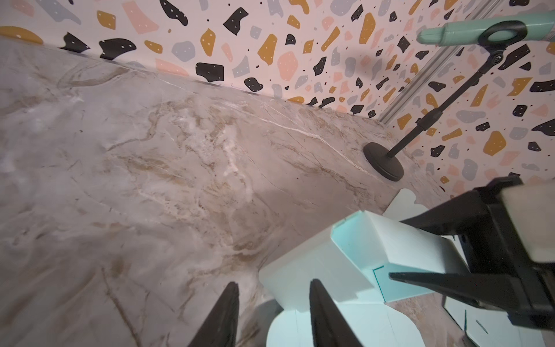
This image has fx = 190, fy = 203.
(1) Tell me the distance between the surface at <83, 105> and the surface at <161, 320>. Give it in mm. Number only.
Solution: 243
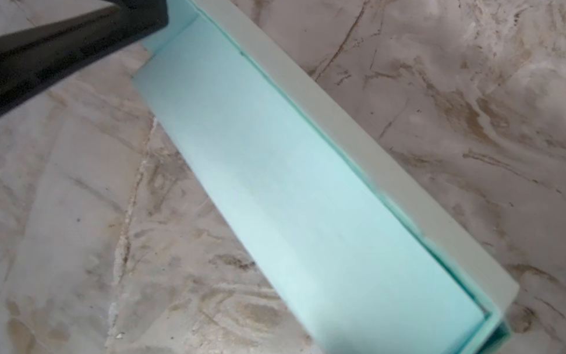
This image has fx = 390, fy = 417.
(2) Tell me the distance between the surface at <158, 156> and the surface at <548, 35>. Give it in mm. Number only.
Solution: 261
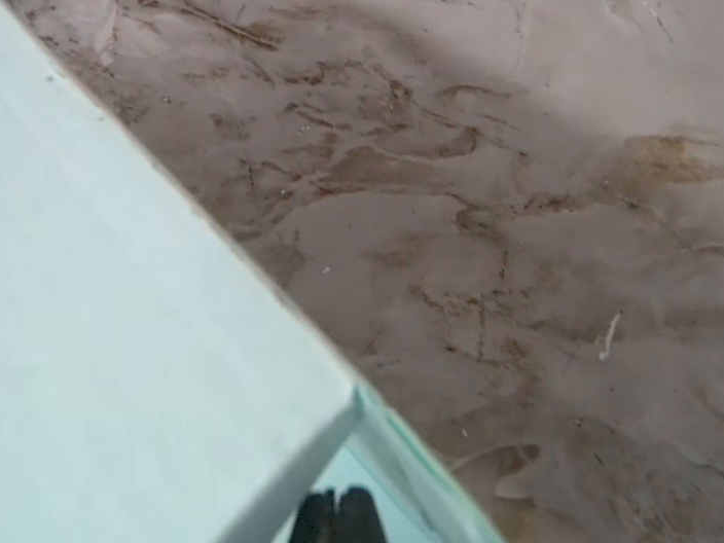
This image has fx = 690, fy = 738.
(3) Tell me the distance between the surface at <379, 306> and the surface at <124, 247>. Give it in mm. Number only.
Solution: 195
